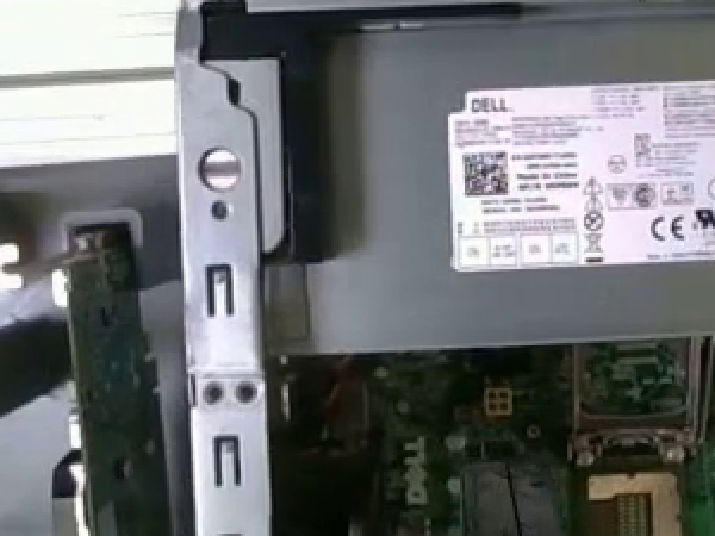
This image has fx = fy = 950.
depth of the point at (77, 470) (m)	0.321
the point at (485, 96) depth from viewpoint (m)	0.219
estimated depth of the point at (34, 60) (m)	0.385
the point at (98, 234) distance to camera (m)	0.338
closest between the point at (289, 151) and the point at (70, 29)	point at (289, 151)
the point at (227, 177) distance to camera (m)	0.211
the point at (70, 29) → the point at (227, 177) length (m)	0.206
